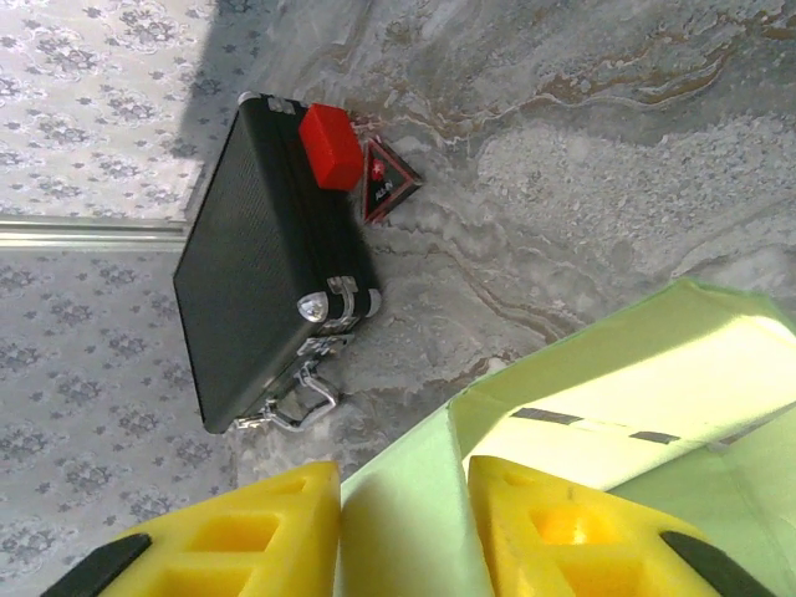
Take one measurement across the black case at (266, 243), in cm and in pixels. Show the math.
Physical size: about 28.1 cm
Endpoints: (238, 109), (306, 426)
Size in pixels = sqrt((306 - 238)^2 + (426 - 109)^2) = 324 px
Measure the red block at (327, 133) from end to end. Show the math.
Physical size: about 6.9 cm
Endpoints: (317, 103), (347, 189)
Size in pixels = sqrt((347 - 317)^2 + (189 - 103)^2) = 91 px
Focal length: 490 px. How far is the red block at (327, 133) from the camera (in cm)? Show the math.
Distance from the camera = focal length * physical size / size in pixels = 490 * 6.9 / 91 = 37.2 cm
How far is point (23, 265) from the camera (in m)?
0.683
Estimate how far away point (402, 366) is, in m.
0.350
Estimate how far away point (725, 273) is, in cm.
18.6
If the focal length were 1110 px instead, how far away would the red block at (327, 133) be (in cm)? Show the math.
Distance from the camera = focal length * physical size / size in pixels = 1110 * 6.9 / 91 = 84.2 cm
